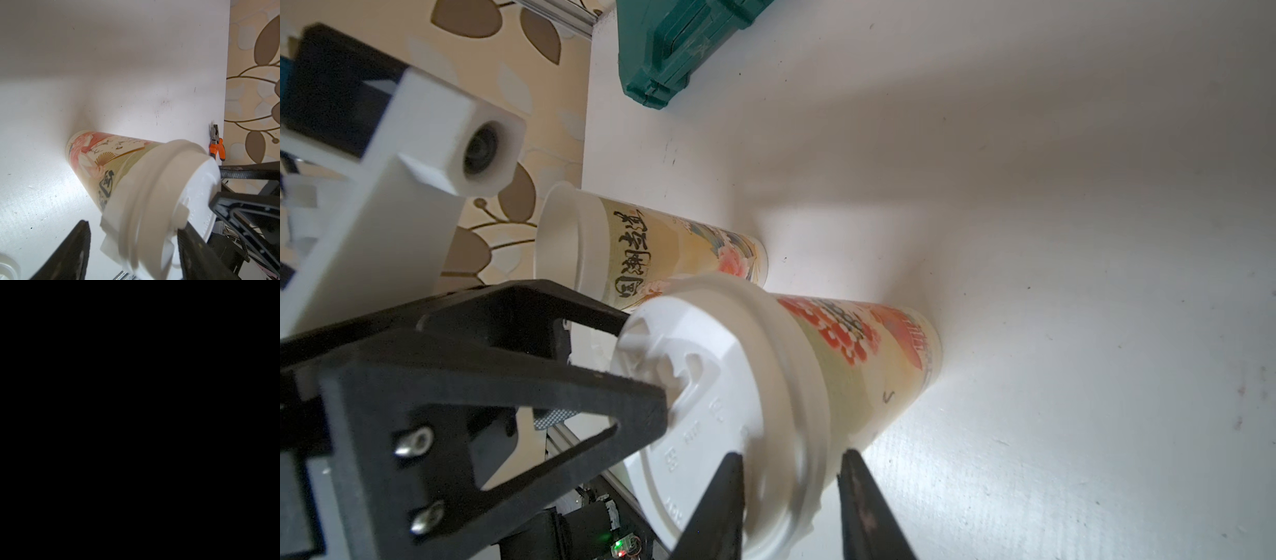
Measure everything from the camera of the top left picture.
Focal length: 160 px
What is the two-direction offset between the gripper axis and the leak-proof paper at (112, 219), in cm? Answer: left: 1.3 centimetres; up: 0.9 centimetres
